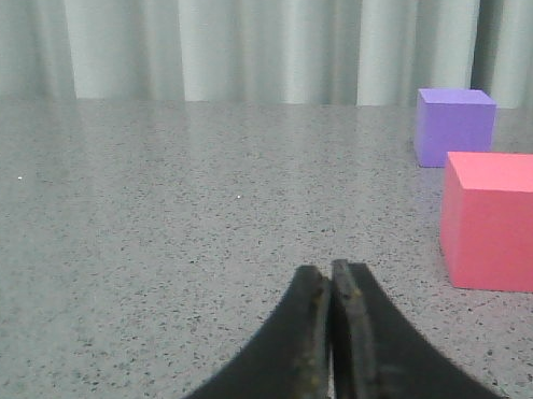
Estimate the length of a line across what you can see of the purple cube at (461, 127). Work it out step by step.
Physical span ≈ 6.5 cm
Endpoints: (416, 126), (492, 129)
Span in the image = √((492 − 416)² + (129 − 126)²) = 76 px
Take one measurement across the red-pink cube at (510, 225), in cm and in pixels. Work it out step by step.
Physical span ≈ 7.9 cm
Endpoints: (506, 289), (515, 154)
Span in the image = √((515 − 506)² + (289 − 154)²) = 135 px
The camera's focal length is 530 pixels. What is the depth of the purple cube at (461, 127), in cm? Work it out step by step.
Distance = focal length × physical span / span in the image = 530 × 6.5 / 76 = 45.3 cm
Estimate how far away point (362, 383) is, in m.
0.08
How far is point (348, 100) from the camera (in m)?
0.71
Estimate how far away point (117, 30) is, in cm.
67.8
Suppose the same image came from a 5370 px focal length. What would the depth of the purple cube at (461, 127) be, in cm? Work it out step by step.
Distance = focal length × physical span / span in the image = 5370 × 6.5 / 76 = 459.3 cm
